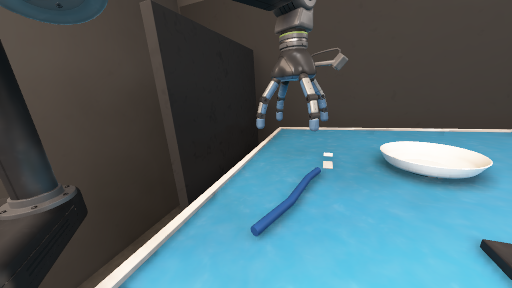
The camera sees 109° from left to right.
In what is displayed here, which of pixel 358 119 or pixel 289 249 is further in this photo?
pixel 358 119

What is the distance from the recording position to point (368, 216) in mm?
404

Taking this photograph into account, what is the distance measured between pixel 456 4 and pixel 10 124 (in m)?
1.746

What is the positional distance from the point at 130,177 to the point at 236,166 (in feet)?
3.347

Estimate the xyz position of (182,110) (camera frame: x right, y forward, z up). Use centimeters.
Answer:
(-29.5, 73.9, 13.5)

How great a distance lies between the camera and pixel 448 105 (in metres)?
1.111

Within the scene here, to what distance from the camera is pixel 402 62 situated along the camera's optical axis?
1.128 meters

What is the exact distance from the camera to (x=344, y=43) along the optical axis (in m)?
1.201

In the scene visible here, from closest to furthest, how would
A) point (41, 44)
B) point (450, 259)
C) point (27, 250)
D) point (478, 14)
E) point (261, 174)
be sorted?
point (27, 250) → point (450, 259) → point (261, 174) → point (41, 44) → point (478, 14)

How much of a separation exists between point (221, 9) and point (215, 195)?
4.847 feet

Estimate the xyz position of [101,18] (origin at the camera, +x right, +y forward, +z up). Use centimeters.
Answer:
(-91.3, 108.7, 74.2)

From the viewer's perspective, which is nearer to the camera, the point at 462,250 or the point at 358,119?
the point at 462,250

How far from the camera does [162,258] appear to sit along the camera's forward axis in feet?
1.088

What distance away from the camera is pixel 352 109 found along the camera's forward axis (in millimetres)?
1293

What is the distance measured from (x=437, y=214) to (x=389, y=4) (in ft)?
4.076

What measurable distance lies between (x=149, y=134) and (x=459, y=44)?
204.9cm

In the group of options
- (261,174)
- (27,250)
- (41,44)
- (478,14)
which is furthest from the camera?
(478,14)

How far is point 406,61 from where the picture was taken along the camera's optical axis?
1.120 metres

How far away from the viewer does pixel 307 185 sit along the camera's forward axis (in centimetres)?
54.8

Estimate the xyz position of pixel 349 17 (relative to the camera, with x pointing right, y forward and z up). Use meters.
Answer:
(0.587, 1.155, 0.794)

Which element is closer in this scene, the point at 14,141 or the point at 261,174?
the point at 14,141

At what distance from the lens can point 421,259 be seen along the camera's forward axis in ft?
0.984

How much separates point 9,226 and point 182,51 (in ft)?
2.217
